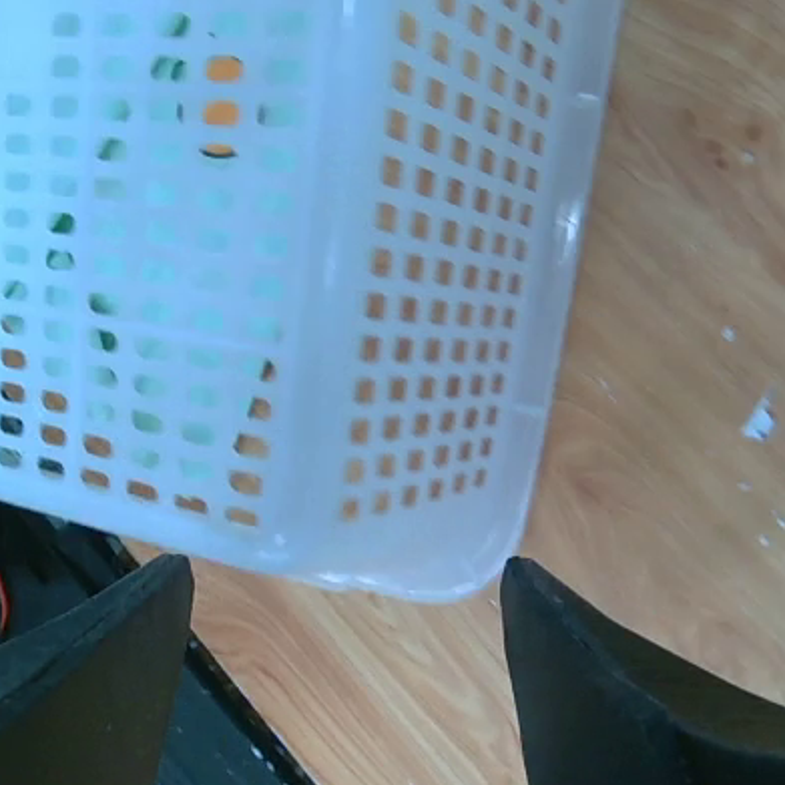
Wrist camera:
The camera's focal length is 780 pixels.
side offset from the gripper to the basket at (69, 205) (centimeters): left by 7.1
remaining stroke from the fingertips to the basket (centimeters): 9.6
